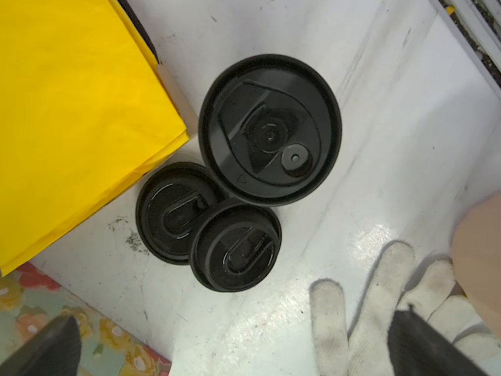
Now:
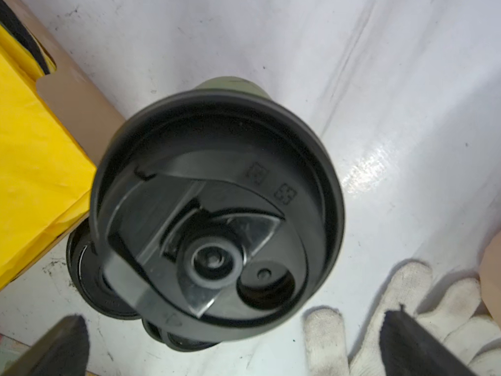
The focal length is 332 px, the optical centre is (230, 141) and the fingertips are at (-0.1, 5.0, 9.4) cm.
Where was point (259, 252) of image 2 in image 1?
[294, 138]
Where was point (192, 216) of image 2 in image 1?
[261, 109]
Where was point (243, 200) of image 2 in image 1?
[292, 105]
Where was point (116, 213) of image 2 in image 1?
[222, 104]
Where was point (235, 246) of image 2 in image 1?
[284, 127]
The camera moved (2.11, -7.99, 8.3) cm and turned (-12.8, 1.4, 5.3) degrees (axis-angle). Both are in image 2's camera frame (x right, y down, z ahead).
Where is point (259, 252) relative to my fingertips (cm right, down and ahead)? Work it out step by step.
Match in image 1: (294, 138)
Lens distortion: small
Corrected for the turn = (294, 138) rotated by (12.8, -1.4, -5.3) degrees = (283, 57)
Disparity in y = 57 − 252 = -195 px
Pixels from centre = 57 − 141 = -84 px
Depth = (focal length × move down − pixels from centre × move ahead) / disparity = (332 × (-7.99) − (-84) × 8.3) / (-195) = (-2652.68 − (-697.2)) / (-195) = -1955.48 / (-195) = 10.0 cm
Right of the camera = (x − centre x) × depth / focal length = (259 − 230) × 10.0 / 332 = 0.9 cm
Down from the camera = (y − centre y) × depth / focal length = (252 − 141) × 10.0 / 332 = 3.3 cm
Offset = (right, down, depth) − fingertips = (0.9, 3.3, 10.0) − (-0.1, 5.0, 9.4) = (1.0, -1.7, 0.6) cm
Between the fingers? maybe
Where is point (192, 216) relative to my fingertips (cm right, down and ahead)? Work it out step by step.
Match in image 1: (261, 109)
Lens distortion: small
Corrected for the turn = (261, 109) rotated by (12.8, -1.4, -5.3) degrees = (247, 29)
Disparity in y = 29 − 216 = -187 px
Pixels from centre = 29 − 141 = -112 px
Depth = (focal length × move down − pixels from centre × move ahead) / disparity = (332 × (-7.99) − (-112) × 8.3) / (-187) = (-2652.68 − (-929.6)) / (-187) = -1723.08 / (-187) = 9.2 cm
Right of the camera = (x − centre x) × depth / focal length = (192 − 230) × 9.2 / 332 = -1.1 cm
Down from the camera = (y − centre y) × depth / focal length = (216 − 141) × 9.2 / 332 = 2.1 cm
Offset = (right, down, depth) − fingertips = (-1.1, 2.1, 9.2) − (-0.1, 5.0, 9.4) = (-1.0, -2.9, -0.2) cm
Between the fingers? no
